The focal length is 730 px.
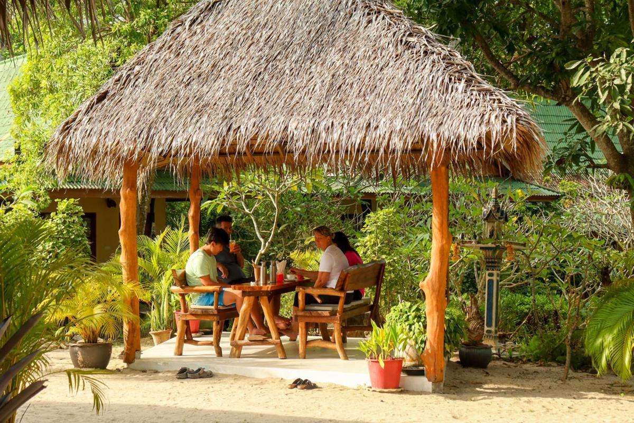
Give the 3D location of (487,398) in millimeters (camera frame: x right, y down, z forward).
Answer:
(1537, 1684, 6559)

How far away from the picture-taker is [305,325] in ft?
24.9

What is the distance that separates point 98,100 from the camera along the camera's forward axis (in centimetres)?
818

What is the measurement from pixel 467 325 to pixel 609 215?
504 centimetres

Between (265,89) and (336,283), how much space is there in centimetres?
213

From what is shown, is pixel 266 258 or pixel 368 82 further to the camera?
pixel 266 258

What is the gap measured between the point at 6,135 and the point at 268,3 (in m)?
6.22

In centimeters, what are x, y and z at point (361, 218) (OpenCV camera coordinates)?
(79, 13, 1295)

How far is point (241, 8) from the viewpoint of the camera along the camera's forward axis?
8.66m

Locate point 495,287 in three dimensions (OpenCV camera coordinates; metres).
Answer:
(1.98, 0.84, 8.11)

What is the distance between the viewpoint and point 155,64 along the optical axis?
27.5 ft

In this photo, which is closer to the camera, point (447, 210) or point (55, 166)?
point (447, 210)

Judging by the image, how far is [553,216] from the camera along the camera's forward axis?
10.0m

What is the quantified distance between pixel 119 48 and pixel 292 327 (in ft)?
19.3

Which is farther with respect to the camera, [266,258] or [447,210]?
[266,258]

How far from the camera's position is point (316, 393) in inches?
264

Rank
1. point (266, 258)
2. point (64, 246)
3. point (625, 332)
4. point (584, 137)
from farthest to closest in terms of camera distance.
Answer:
point (266, 258) → point (64, 246) → point (584, 137) → point (625, 332)

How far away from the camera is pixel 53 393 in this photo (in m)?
6.97

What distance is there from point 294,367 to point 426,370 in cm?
140

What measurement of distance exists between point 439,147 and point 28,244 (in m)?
3.50

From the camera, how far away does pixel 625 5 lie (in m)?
8.27

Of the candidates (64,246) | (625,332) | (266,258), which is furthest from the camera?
(266,258)

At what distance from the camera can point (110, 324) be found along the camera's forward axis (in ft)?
25.1
